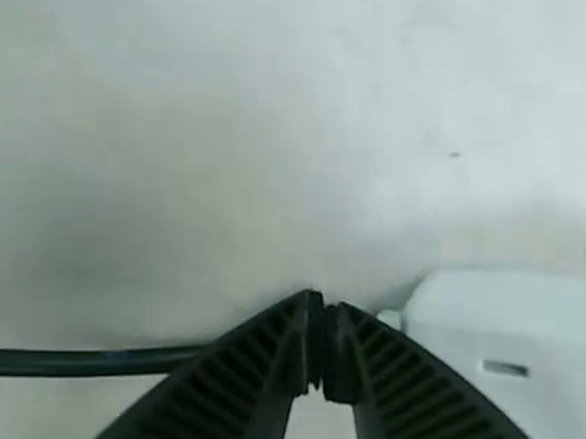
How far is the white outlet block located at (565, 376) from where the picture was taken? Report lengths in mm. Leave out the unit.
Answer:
110
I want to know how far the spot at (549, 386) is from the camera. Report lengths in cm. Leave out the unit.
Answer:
11.1
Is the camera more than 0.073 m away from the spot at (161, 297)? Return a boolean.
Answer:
true
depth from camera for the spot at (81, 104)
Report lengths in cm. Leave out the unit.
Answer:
11.9
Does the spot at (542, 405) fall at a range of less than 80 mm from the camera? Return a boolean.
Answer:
false
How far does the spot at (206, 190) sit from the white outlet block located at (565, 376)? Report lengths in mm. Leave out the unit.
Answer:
73
